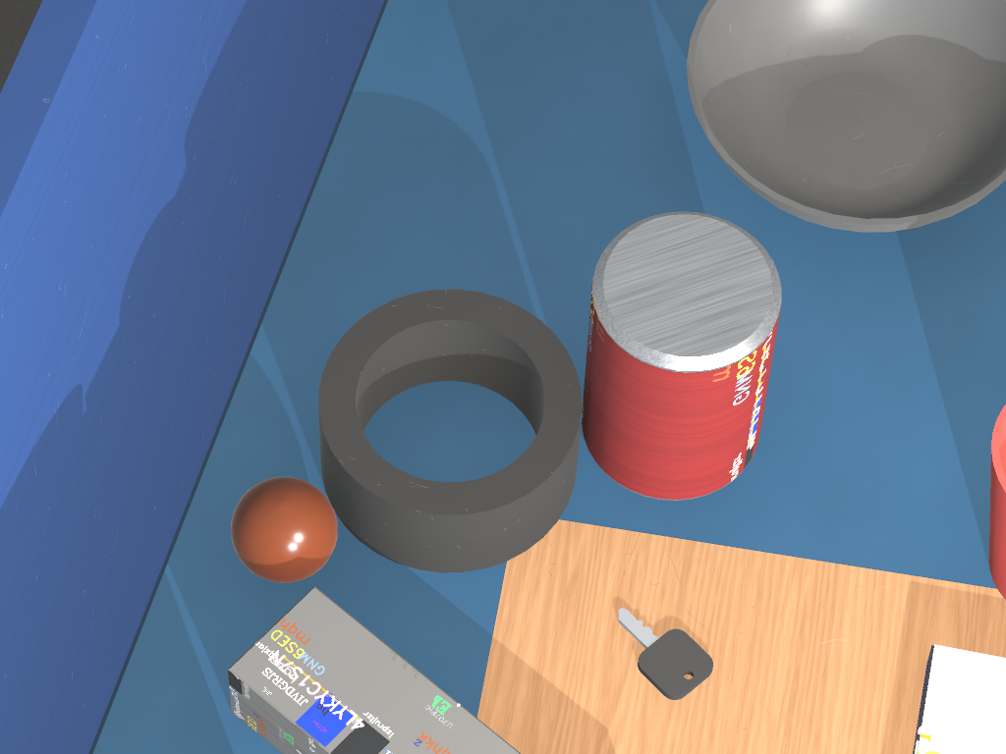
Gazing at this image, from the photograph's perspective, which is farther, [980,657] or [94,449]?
[94,449]

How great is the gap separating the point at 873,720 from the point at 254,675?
24.7 centimetres

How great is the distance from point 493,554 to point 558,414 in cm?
6.3

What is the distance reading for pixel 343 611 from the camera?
140.8cm

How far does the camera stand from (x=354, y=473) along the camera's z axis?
142.9 cm

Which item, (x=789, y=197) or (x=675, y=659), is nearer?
(x=675, y=659)

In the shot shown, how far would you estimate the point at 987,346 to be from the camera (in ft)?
5.00

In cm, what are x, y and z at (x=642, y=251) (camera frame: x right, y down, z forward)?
(5.5, -4.9, 141.3)

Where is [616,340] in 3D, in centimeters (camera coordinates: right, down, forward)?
(4.4, -1.4, 139.6)

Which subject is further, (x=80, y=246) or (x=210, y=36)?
(x=210, y=36)

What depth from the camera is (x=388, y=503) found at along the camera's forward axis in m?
1.42

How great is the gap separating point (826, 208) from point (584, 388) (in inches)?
5.80

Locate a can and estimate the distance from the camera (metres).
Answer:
[679,354], 1.388 metres

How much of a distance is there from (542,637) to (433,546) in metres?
0.06

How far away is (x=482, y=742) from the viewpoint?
1.38m

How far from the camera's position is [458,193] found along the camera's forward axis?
5.110 ft

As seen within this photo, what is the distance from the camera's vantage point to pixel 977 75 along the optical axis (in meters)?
1.58

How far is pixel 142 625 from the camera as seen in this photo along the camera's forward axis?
1.45m
